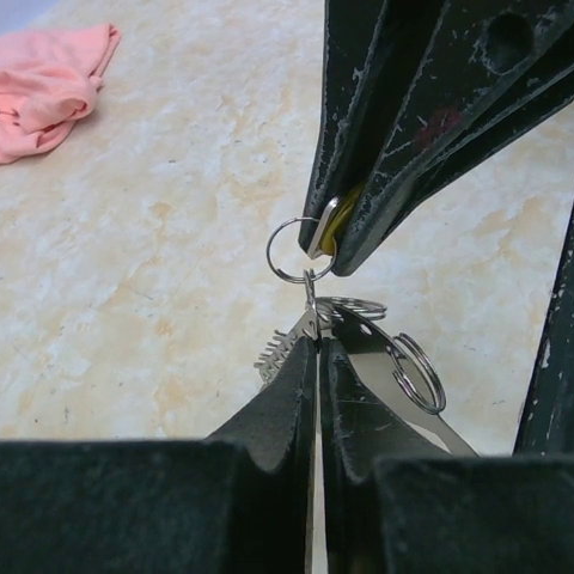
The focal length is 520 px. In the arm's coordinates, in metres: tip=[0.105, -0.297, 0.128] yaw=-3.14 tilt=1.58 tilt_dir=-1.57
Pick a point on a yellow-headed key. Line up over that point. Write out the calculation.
Yellow-headed key: pixel (336, 221)
Spot straight below the gripper: (319, 354)
Gap right in the image ≈ 0.011 m
Gap up in the image ≈ 0.011 m
Image right, in the arm's axes = (cos(yaw), sin(yaw)) = (cos(-3.14), sin(-3.14)) = (-1.000, -0.002)
Image up, in the arm's axes = (-sin(yaw), cos(yaw)) = (0.002, -1.000)
Move = gap right * image right + gap up * image up = 0.011 * (-1.000, -0.002) + 0.011 * (0.002, -1.000) = (-0.011, -0.011) m
Goal = tip + move = (0.105, -0.297) + (-0.011, -0.011) = (0.094, -0.308) m
Length of the move = sqrt((-0.011)^2 + (-0.011)^2) = 0.016 m
Already lined up (within 0.02 m)? 0.016 < 0.02, so yes
